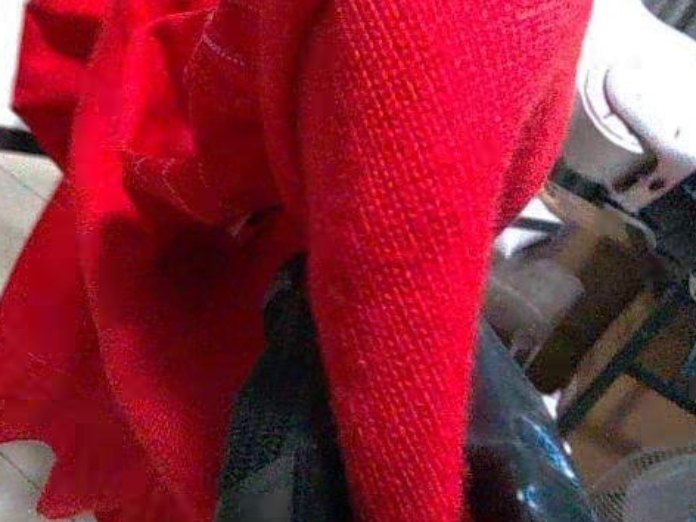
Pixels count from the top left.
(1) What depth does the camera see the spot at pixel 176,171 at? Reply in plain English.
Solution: Estimated at 106 mm.
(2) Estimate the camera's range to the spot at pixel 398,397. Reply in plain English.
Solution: Estimated at 55 mm.
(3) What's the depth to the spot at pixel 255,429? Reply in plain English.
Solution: Around 64 mm.
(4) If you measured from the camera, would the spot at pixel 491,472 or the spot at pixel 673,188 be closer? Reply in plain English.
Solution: The nearer one is the spot at pixel 491,472.
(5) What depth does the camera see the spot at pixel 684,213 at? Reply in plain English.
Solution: Looks like 254 mm.
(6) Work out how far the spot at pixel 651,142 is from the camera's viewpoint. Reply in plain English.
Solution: 255 mm, roughly.
